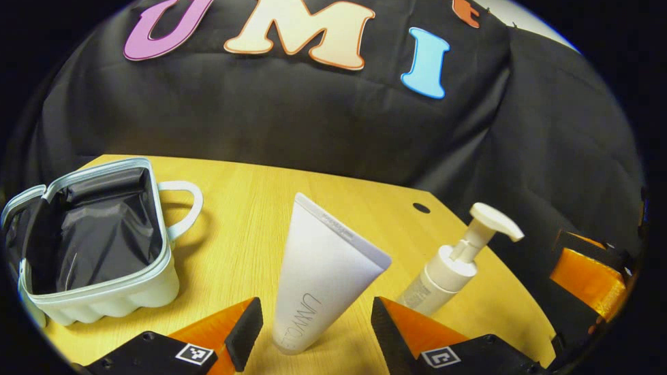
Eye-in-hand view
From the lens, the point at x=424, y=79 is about 51.8 centimeters away.
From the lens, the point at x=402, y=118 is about 56.6 centimeters away.
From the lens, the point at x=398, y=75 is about 50.0 centimeters away.
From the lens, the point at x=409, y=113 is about 56.3 centimeters away.
